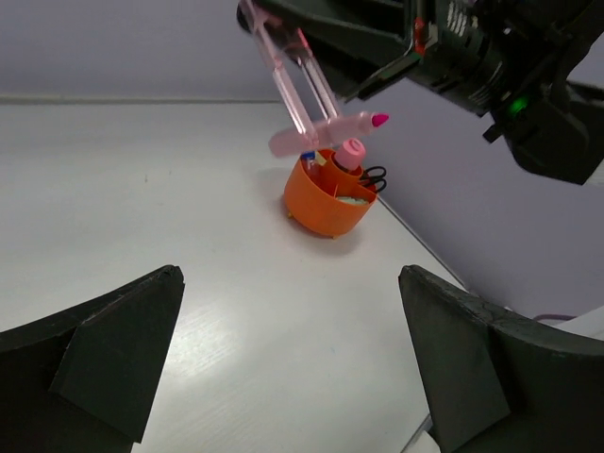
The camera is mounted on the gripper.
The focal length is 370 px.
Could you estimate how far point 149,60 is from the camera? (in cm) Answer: 66.6
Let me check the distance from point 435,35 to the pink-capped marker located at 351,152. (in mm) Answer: 381
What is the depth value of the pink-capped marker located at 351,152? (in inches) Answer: 22.4
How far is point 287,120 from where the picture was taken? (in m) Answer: 0.876
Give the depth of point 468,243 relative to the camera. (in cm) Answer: 77.1
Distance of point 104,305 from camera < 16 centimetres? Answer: yes
